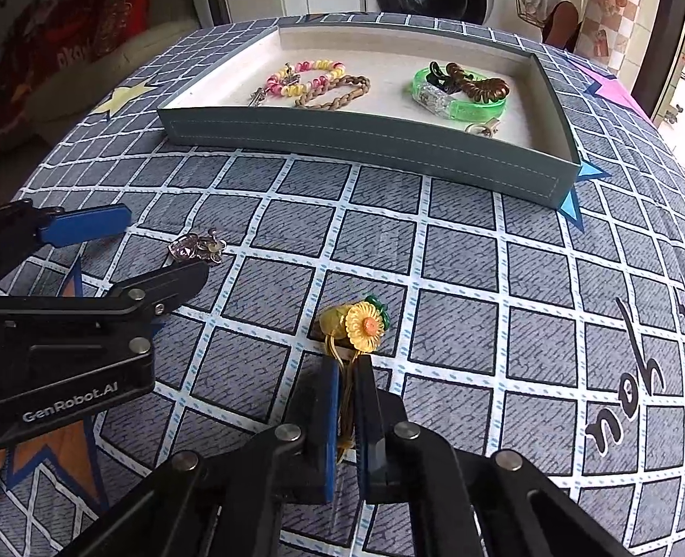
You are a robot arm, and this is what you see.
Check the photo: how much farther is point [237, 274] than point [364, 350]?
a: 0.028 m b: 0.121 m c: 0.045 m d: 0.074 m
a: 0.028 m
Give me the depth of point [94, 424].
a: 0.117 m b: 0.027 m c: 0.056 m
a: 0.117 m
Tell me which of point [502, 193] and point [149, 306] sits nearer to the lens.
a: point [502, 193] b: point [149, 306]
b: point [149, 306]
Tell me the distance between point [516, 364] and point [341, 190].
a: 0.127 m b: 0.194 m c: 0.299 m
a: 0.127 m
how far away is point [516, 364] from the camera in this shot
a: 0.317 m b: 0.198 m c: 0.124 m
c: 0.124 m
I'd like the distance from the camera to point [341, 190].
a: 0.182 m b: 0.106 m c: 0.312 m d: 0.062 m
a: 0.182 m
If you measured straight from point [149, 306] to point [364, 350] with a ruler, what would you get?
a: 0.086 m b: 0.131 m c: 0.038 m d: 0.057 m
a: 0.086 m
